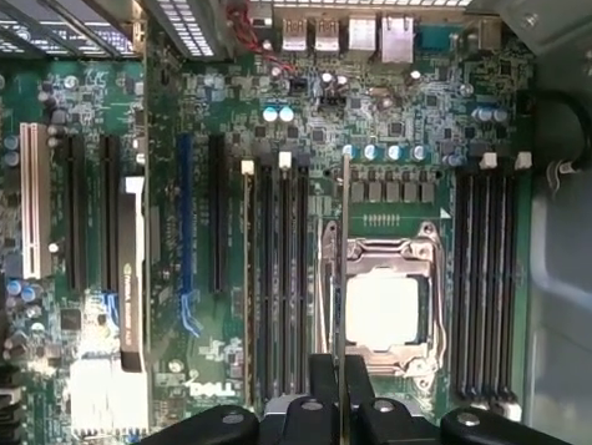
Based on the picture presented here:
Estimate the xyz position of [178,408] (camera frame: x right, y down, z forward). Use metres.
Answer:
(-0.070, 0.111, 0.294)

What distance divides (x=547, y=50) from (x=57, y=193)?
0.27 metres

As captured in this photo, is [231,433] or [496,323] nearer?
[231,433]

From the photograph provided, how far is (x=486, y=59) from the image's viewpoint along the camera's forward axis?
11.28 inches

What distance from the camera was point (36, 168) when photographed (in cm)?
26.7

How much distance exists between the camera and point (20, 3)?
19.7cm

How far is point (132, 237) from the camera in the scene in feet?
0.71

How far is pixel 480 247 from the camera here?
29.2cm

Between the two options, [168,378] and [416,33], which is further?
[168,378]

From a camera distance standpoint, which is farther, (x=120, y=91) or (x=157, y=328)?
(x=120, y=91)

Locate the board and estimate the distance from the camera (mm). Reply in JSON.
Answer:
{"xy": [425, 101], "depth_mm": 287}

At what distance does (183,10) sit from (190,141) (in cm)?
9.5

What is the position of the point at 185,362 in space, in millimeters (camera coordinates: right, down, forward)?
(-66, 83, 292)

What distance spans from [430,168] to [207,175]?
131 millimetres

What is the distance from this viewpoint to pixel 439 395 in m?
0.30

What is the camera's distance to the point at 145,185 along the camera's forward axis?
0.705 ft

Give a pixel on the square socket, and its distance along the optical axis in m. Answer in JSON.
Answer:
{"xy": [381, 307], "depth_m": 0.287}

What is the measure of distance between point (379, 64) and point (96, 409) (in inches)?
10.03

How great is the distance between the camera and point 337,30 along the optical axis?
26.6 centimetres
